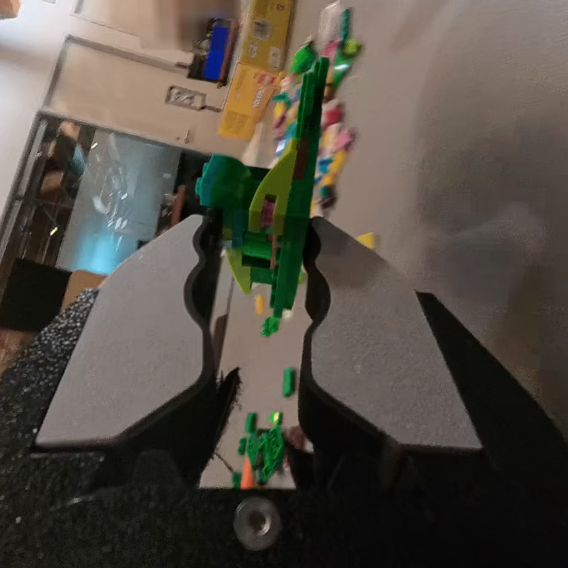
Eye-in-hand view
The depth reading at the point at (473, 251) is 135 millimeters.
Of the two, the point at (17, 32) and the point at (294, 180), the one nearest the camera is the point at (294, 180).
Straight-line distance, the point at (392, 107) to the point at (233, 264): 134 millimeters.
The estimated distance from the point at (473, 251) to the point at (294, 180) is 66 millimeters.
